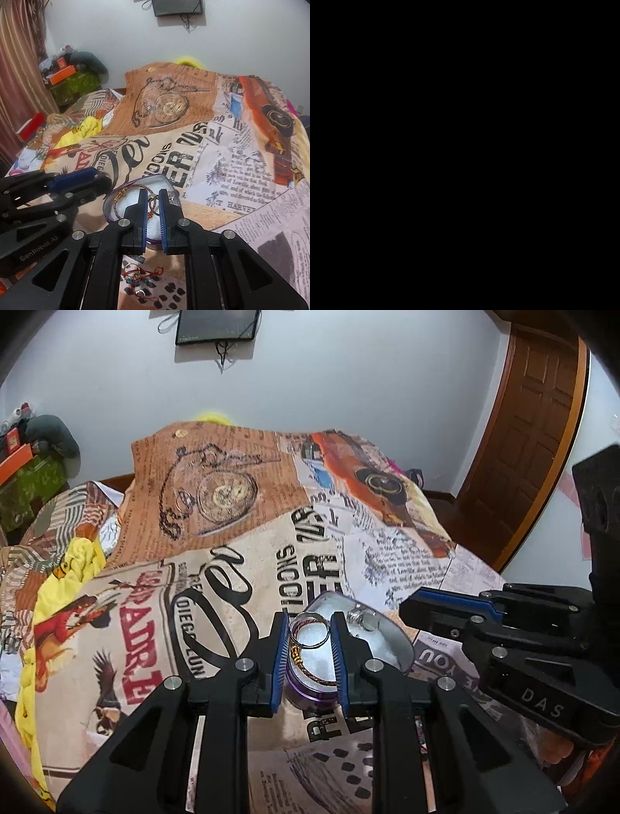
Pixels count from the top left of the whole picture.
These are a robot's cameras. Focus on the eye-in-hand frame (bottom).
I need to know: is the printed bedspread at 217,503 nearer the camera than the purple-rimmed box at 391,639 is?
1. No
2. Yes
1
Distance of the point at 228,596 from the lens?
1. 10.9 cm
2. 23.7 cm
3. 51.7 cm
2
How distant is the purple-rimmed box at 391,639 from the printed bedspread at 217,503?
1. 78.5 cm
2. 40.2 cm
2
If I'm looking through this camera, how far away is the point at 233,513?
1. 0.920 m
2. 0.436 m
2
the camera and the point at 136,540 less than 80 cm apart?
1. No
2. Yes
2
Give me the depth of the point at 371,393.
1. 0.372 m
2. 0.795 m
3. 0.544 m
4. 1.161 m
4
